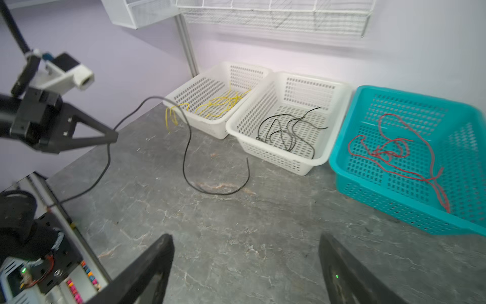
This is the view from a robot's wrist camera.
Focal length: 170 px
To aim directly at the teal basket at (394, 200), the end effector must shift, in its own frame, down.
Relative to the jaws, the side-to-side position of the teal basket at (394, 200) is 25.5 cm to the right.
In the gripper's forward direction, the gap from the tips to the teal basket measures 15.5 cm.
